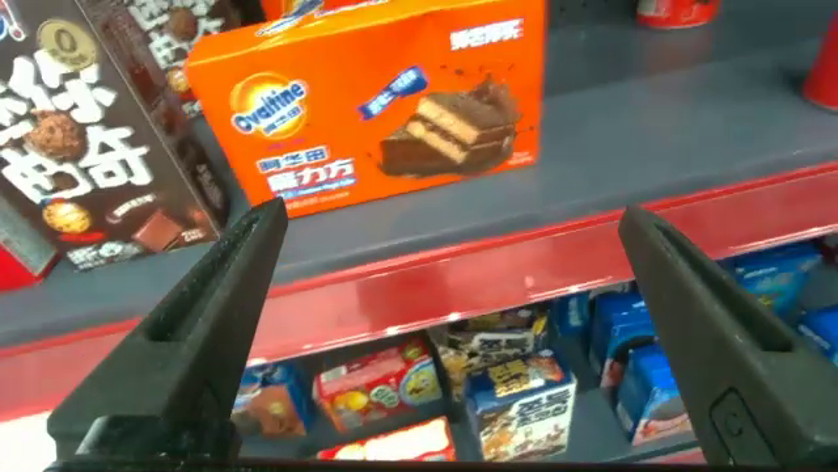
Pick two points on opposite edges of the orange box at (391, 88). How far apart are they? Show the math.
Real span ≈ 17.3 cm
Edge pixels: (214, 128), (543, 55)
Apparent span = √((543 − 214)² + (128 − 55)²) = 337 px
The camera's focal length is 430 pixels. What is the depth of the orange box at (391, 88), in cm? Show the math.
Distance from the camera = focal length × real span / apparent span = 430 × 17.3 / 337 = 22.1 cm
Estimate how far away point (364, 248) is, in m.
0.24
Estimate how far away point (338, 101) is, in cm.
22.1
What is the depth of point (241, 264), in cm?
9.3
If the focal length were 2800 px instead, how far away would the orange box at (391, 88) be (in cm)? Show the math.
Distance from the camera = focal length × real span / apparent span = 2800 × 17.3 / 337 = 143.7 cm
